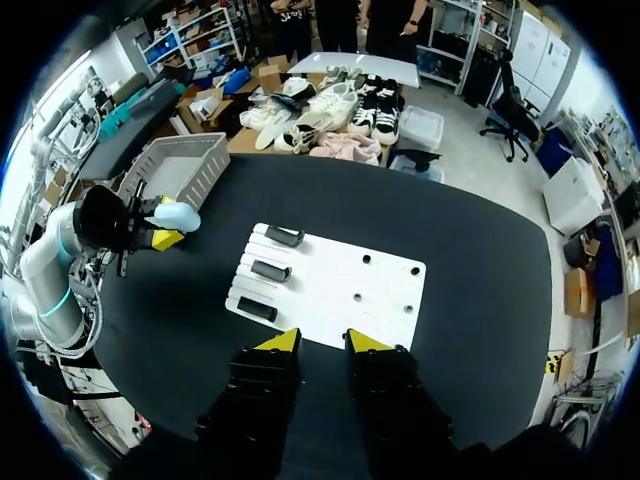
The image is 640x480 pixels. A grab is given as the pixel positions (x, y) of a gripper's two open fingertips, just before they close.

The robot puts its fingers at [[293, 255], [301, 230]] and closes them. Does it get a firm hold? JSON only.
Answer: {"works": true}

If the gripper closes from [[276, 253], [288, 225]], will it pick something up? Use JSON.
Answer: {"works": true}

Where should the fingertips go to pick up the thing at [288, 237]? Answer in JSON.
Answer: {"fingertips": [[282, 251], [291, 228]]}

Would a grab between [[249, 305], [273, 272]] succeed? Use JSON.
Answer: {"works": false, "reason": "finger_hits_object"}

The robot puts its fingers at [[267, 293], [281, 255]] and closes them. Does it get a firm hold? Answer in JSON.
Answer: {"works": true}

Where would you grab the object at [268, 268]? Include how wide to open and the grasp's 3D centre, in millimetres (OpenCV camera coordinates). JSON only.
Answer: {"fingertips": [[270, 287], [279, 261]], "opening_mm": 42, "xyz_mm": [-77, 36, 321]}

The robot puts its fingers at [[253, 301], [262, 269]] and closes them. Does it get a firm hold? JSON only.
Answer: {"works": false, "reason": "finger_hits_object"}

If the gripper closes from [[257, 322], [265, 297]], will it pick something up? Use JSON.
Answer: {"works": true}

